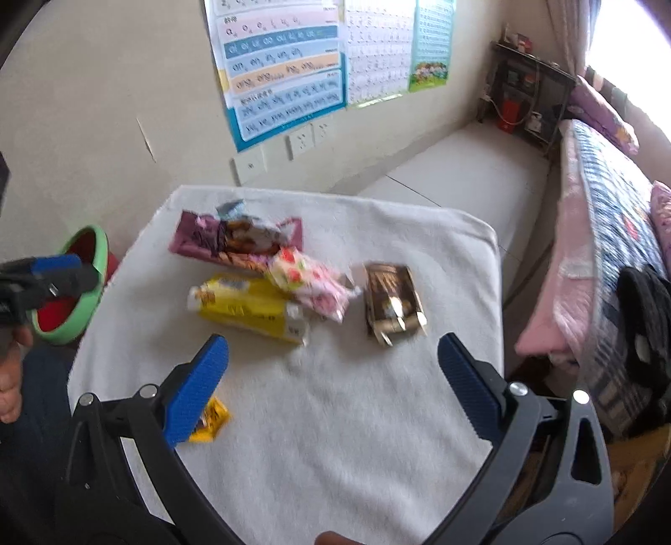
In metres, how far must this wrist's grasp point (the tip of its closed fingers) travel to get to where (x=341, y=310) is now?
0.08

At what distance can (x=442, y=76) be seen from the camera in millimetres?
974

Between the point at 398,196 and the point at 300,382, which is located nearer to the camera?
the point at 300,382

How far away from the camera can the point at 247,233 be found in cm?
25.1

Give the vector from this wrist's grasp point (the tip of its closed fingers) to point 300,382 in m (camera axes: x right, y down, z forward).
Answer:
(-0.033, 0.076, 0.093)

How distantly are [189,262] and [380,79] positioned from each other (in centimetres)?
86.2

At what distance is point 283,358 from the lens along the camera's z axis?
0.24 m

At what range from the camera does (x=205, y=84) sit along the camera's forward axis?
1.309 ft

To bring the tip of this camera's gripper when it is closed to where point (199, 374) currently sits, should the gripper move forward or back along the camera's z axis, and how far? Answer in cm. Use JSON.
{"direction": "back", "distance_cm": 4.9}

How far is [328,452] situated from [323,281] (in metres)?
0.16

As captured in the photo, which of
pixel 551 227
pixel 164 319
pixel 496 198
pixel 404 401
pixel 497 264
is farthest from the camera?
pixel 496 198

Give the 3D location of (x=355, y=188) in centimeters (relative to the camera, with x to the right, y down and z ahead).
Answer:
(9.0, -30.9, 104.2)

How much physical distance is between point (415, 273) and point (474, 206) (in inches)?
37.19

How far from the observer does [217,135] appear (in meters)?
0.51

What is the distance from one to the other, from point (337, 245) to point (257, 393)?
0.19 meters

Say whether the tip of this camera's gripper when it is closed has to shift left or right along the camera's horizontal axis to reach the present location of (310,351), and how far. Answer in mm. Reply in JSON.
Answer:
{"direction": "left", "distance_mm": 24}

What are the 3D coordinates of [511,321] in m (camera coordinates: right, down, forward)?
(0.411, 0.136, 0.485)

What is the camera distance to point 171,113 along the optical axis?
0.39m

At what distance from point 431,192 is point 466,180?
24.8cm

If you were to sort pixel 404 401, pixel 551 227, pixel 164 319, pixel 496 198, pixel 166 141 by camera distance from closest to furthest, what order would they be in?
1. pixel 404 401
2. pixel 164 319
3. pixel 166 141
4. pixel 551 227
5. pixel 496 198

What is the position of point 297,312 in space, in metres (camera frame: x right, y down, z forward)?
(-0.030, 0.040, 0.209)

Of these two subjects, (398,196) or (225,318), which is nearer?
(225,318)

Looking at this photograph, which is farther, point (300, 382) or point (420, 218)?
point (420, 218)

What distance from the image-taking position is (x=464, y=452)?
0.556 ft

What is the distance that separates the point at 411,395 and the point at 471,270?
168 millimetres

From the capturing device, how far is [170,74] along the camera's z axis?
326 mm

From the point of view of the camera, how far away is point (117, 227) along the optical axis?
0.43 m
